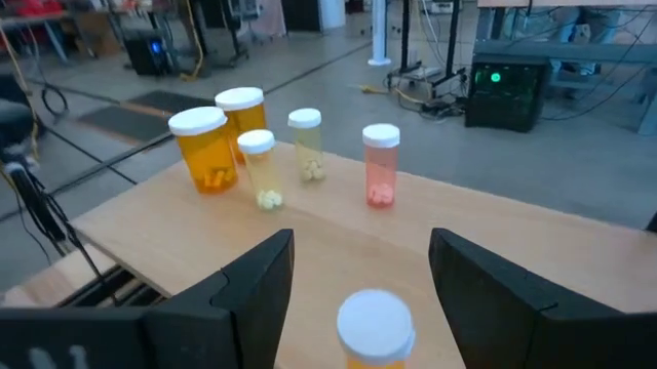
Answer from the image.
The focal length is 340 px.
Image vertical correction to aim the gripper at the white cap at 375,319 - Down.
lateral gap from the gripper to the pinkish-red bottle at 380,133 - 23mm to the right.
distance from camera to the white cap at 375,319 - 118mm.
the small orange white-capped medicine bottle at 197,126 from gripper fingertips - 207mm.
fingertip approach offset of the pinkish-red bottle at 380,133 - 140mm.
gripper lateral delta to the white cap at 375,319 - 5mm to the right.
